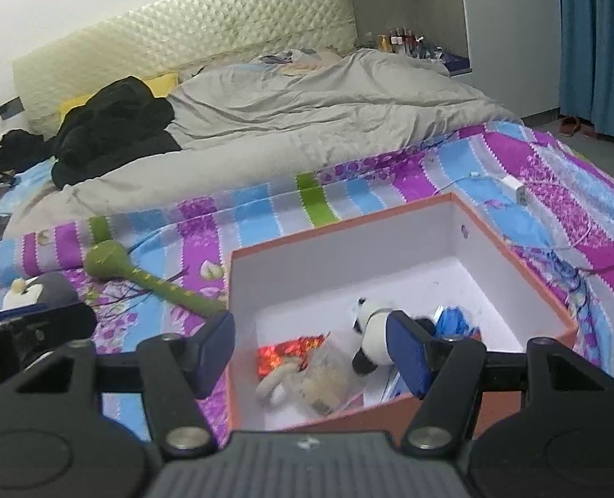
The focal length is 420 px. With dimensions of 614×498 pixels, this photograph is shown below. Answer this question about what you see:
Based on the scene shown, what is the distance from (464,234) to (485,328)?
0.465 ft

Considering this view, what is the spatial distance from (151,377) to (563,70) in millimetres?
2573

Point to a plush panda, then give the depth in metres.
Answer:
(373, 328), 0.426 metres

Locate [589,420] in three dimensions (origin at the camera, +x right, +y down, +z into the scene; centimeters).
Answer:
(5.1, 3.2, 5.8)

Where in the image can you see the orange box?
(515, 261)

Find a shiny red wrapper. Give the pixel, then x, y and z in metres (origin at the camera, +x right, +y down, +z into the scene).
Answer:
[285, 352], at (-0.028, 0.135, 0.522)

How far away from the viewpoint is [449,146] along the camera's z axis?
824 mm

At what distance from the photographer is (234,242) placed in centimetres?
77.2

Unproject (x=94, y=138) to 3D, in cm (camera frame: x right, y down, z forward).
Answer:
(-65.6, -33.0, 111.4)

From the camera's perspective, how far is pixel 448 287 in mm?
571

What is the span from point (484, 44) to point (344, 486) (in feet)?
7.08

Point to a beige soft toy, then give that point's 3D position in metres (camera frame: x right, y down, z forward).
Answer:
(304, 377), at (-0.003, 0.150, 0.464)

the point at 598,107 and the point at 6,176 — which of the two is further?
the point at 598,107

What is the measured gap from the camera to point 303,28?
185.9cm

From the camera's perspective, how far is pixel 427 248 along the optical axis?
607mm

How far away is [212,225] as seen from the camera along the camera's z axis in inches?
32.29

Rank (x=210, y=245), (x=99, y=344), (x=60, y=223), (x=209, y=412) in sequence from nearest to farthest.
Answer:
(x=209, y=412)
(x=99, y=344)
(x=210, y=245)
(x=60, y=223)

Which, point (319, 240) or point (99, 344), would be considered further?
point (99, 344)

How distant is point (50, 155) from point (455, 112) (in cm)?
178.2

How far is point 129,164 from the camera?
104.8cm

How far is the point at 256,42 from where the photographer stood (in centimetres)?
184.7
